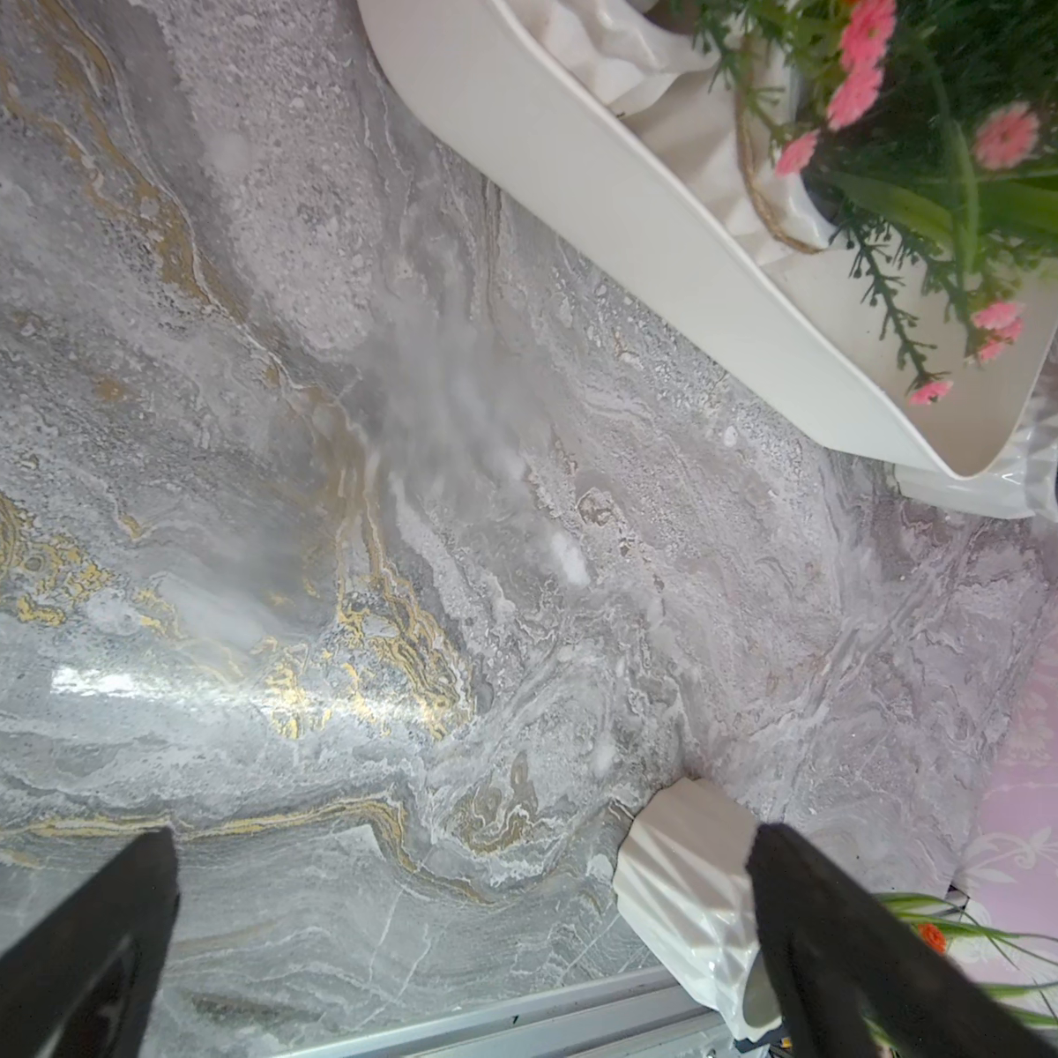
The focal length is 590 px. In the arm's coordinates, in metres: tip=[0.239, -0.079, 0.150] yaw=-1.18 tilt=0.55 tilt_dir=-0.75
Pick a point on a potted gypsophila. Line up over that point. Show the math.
Potted gypsophila: pixel (999, 137)
Spot straight below the gripper: (276, 582)
Gap right in the picture ≈ 0.134 m
Gap up in the picture ≈ 0.115 m
Picture right, in the arm's axes = (cos(yaw), sin(yaw)) = (cos(-1.18), sin(-1.18)) = (0.381, -0.925)
Picture up, in the arm's axes = (-sin(yaw), cos(yaw)) = (0.925, 0.381)
Move = gap right × picture right + gap up × picture up = 0.134 × (0.381, -0.925) + 0.115 × (0.925, 0.381) = (0.157, -0.080) m
Goal = tip + move = (0.239, -0.079) + (0.157, -0.080) = (0.396, -0.159) m
Length of the move = √(0.157² + (-0.080)²) = 0.176 m
Already lined up (within 0.02 m)? 0.176 ≥ 0.02, so no
